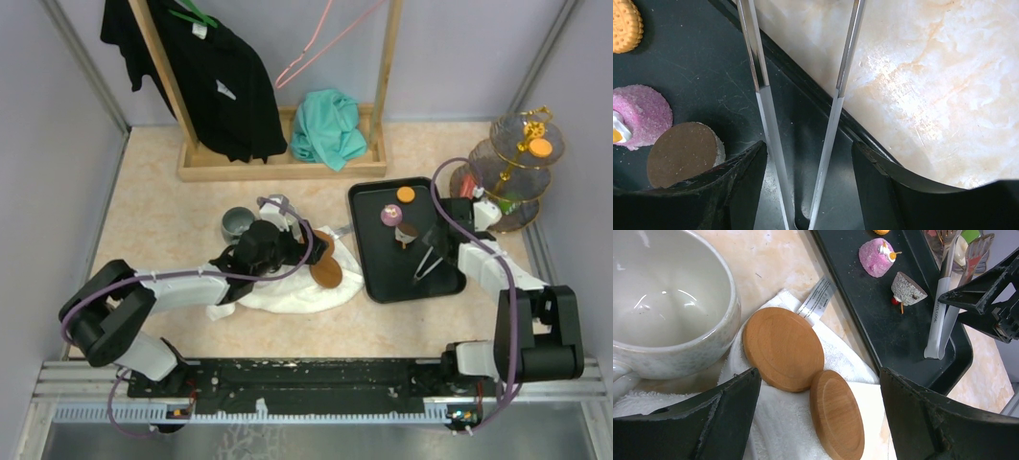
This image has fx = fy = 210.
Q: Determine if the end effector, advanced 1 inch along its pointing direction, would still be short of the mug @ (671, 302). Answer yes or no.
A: Yes
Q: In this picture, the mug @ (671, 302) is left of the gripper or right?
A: Left
